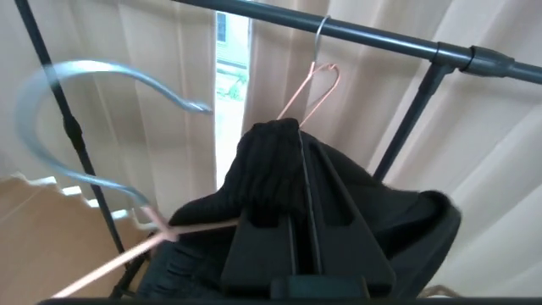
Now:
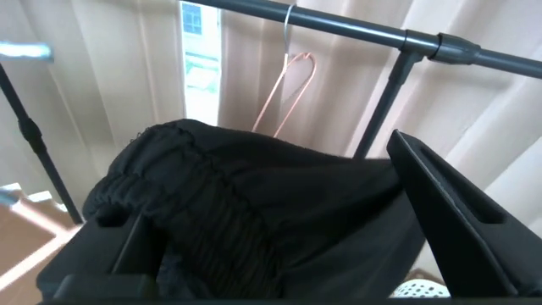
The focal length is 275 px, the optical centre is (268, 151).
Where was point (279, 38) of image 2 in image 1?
[309, 47]
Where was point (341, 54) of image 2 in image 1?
[369, 64]
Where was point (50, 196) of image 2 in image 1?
[80, 191]
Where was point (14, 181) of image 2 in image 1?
[51, 175]
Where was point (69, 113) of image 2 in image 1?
[106, 114]
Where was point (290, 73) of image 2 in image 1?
[315, 81]
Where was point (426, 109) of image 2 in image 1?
[455, 120]
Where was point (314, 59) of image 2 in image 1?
[339, 70]
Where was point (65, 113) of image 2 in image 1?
[103, 113]
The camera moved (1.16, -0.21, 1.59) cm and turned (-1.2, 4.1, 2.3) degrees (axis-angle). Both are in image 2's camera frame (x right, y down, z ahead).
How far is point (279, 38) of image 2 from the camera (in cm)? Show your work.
Same point in image 1: (309, 47)
Lens distortion: small
Without the rotation = (309, 47) rotated by (1.2, -4.1, -2.3) degrees = (285, 40)
Shift in x = 285 - 279 = 6 px, too small to triangulate
Estimated depth: about 53.1 cm
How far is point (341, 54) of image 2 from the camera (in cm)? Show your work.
Same point in image 1: (369, 64)
Lens distortion: small
Without the rotation = (369, 64) rotated by (1.2, -4.1, -2.3) degrees = (344, 56)
Shift in x = 344 - 341 = 3 px, too small to triangulate
Estimated depth: about 54.3 cm
